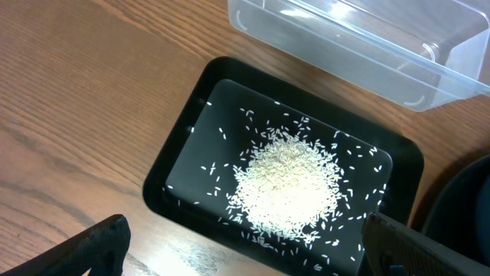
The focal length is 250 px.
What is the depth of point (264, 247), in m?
0.284
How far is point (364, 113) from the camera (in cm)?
32.8
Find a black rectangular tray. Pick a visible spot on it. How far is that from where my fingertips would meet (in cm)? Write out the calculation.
Where the fingertips would meet: pixel (244, 226), depth ≈ 9.5 cm
Black rectangular tray: pixel (233, 85), depth ≈ 31.7 cm
Forward = object depth − fingertip depth = 31.7 − 9.5 = 22.2 cm
Right of the fingertips ≈ -1.6 cm
Down from the fingertips ≈ -10.1 cm
Distance = √(forward² + right² + down²) = √(22.2² + (-1.6)² + (-10.1)²) = 24.4 cm
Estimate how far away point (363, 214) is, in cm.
30.0
